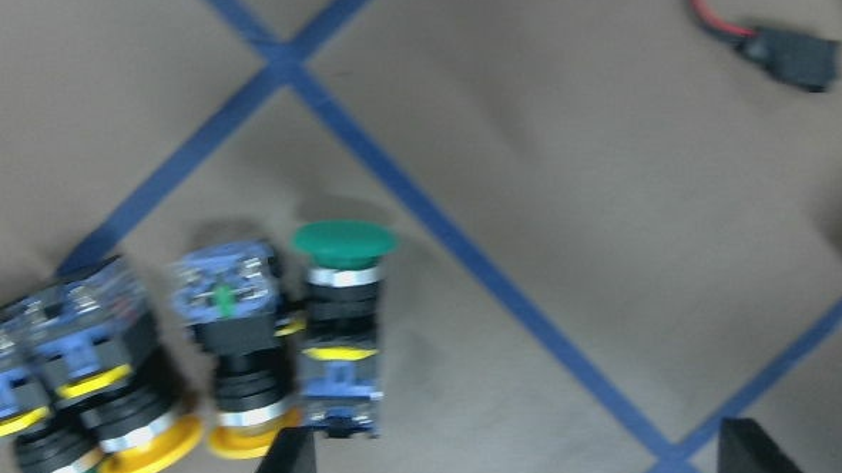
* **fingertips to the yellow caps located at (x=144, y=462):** 156 millimeters
